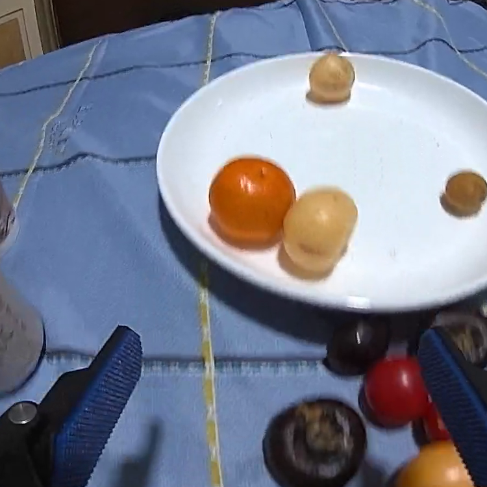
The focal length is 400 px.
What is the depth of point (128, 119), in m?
0.334
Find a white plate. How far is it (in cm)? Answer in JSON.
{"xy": [409, 126], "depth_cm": 30.6}
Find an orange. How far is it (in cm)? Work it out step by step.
Pixel: (250, 193)
Edges: (231, 242), (266, 159)
Size in the image = √((266 - 231)² + (242 - 159)²) = 90 px
True size ≈ 4.8 cm
Distance from the camera = focal length · true size / size in the image = 400 · 4.8 / 90 = 21.3 cm
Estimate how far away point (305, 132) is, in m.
0.301
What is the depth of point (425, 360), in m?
0.108
